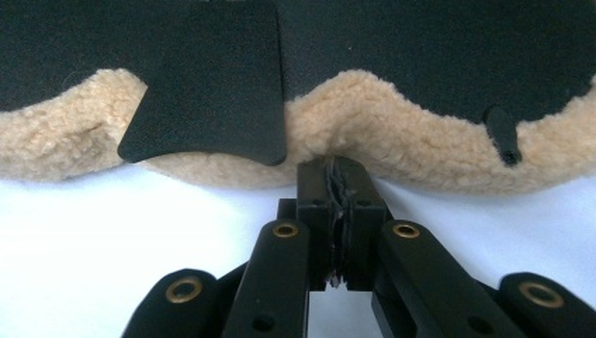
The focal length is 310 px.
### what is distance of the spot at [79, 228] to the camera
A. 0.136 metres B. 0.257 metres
A

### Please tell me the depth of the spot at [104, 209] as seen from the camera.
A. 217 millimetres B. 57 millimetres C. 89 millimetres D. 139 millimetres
D

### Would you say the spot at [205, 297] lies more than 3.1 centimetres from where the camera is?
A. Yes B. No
A

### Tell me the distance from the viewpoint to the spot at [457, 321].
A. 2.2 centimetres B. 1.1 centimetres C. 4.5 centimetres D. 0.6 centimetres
C

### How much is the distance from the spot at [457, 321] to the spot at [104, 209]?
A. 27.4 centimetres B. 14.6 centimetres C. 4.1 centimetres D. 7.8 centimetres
B

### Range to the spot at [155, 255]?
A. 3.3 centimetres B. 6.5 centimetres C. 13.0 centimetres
C

